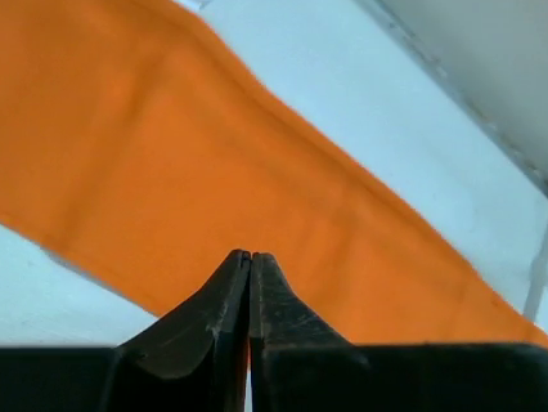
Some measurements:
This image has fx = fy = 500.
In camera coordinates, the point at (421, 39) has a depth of 0.681 m.
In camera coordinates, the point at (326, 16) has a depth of 0.590 m.
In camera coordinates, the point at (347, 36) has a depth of 0.610 m.
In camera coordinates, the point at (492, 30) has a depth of 0.626 m.
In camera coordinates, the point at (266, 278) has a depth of 0.116 m.
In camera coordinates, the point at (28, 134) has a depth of 0.389 m.
